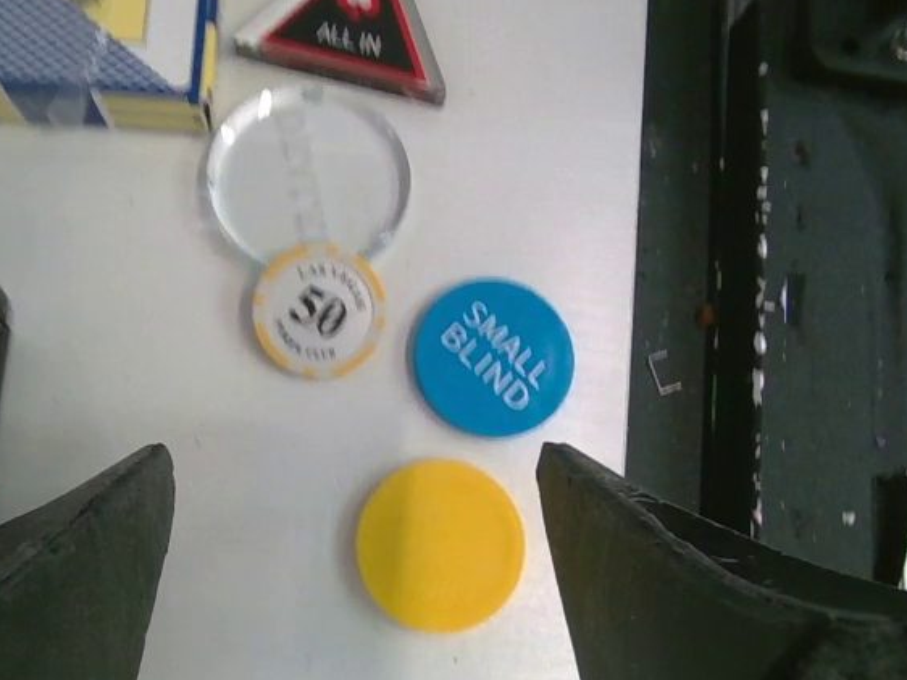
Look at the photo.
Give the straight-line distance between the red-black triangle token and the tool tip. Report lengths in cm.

15.2 cm

